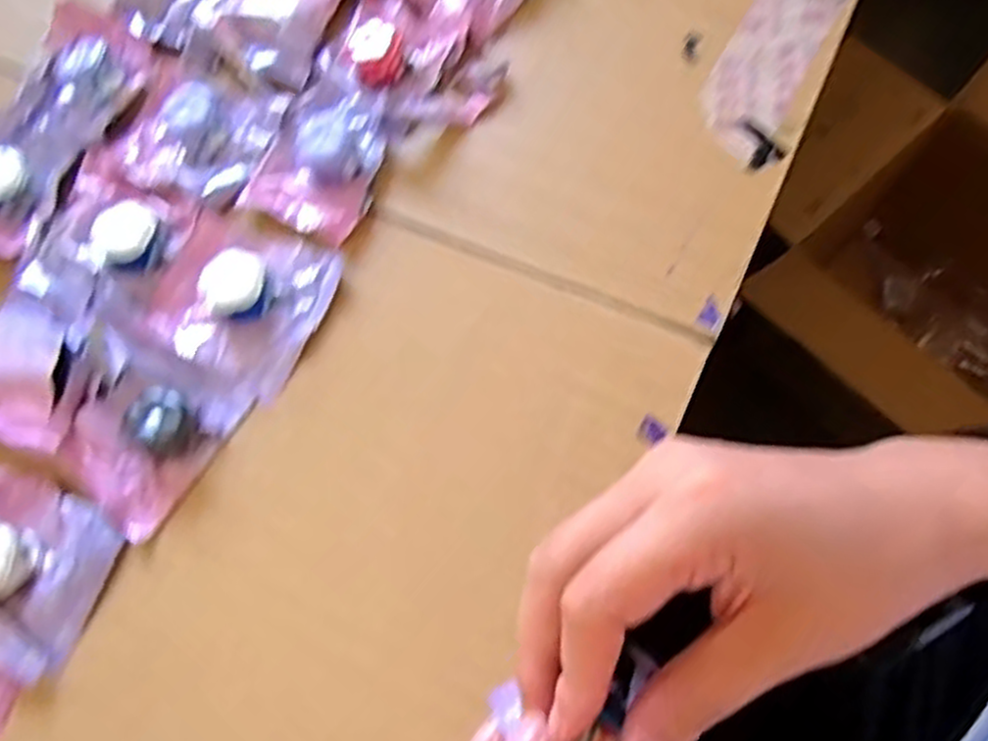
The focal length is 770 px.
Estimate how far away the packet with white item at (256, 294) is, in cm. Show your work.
Opposite edges: (168, 257), (313, 335)
True size ~ 8.9 cm
Size in pixels = sqrt((313 - 168)**2 + (335 - 257)**2) = 165 px
Depth = focal length * true size / size in pixels = 770 * 8.9 / 165 = 41.5 cm
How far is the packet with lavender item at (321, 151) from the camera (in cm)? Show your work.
Opposite edges: (366, 97), (289, 228)
True size ~ 8.6 cm
Size in pixels = sqrt((366 - 289)**2 + (228 - 97)**2) = 152 px
Depth = focal length * true size / size in pixels = 770 * 8.6 / 152 = 43.6 cm
